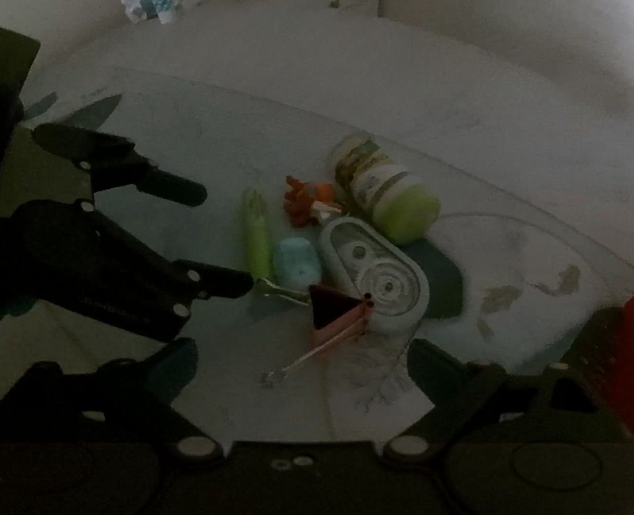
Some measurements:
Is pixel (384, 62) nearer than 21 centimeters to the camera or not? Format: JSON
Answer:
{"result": false}
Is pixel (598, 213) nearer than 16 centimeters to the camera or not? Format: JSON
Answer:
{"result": false}
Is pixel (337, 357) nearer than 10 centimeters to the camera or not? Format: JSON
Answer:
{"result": false}
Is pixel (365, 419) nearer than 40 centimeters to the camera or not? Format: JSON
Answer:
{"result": true}
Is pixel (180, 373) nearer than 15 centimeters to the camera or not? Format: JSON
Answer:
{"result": true}
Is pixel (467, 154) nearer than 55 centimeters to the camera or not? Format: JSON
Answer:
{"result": true}
